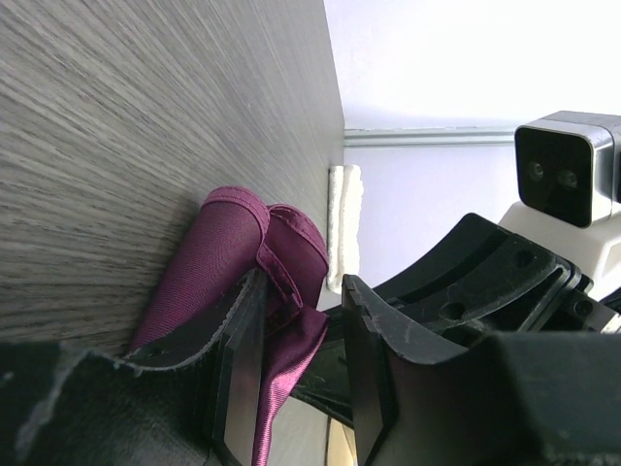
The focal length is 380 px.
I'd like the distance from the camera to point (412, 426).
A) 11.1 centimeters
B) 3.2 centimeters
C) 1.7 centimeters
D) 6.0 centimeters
D
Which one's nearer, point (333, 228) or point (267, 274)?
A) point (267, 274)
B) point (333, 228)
A
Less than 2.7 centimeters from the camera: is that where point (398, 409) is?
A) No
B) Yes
A
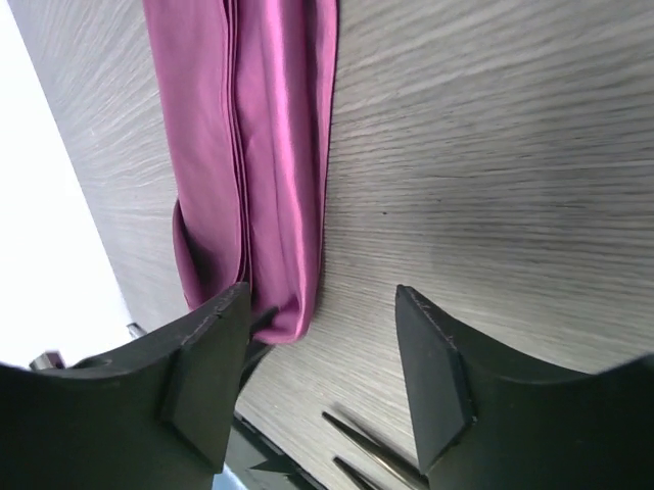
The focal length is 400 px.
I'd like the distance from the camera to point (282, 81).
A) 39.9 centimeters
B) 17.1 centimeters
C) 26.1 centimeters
B
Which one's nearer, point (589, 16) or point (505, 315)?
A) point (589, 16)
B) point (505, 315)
A
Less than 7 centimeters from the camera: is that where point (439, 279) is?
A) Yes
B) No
B
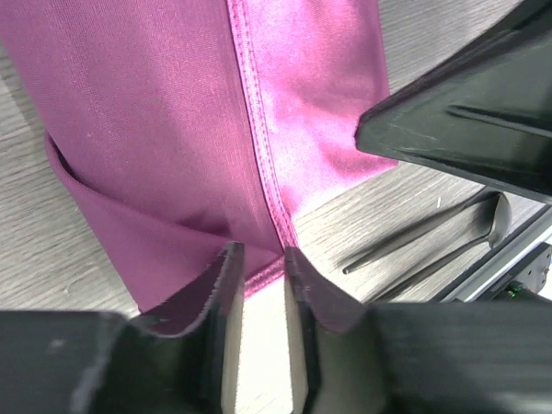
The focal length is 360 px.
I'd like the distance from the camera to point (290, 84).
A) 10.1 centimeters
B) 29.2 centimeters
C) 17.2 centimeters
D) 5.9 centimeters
C
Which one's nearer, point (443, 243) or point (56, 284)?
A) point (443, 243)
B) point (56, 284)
B
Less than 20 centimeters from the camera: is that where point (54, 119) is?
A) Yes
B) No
A
